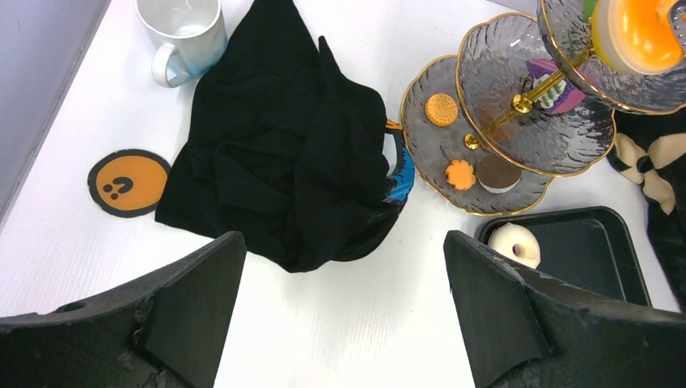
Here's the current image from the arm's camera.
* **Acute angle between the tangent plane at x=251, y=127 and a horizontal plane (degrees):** 15
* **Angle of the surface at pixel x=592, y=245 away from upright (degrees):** 90
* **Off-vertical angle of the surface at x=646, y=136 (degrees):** 0
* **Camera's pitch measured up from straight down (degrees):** 18
